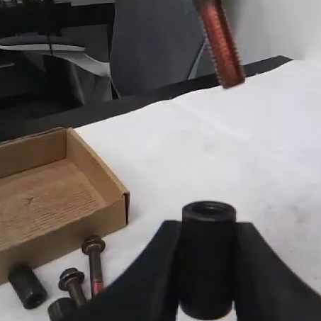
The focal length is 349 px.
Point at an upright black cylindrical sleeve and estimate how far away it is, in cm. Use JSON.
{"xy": [206, 267], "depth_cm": 10.4}
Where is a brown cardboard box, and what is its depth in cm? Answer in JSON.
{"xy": [101, 179], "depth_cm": 37.1}
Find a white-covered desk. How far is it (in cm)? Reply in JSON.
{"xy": [317, 139], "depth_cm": 51.5}
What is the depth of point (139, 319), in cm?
6.3
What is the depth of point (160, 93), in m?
0.634
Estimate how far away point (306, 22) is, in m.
0.801
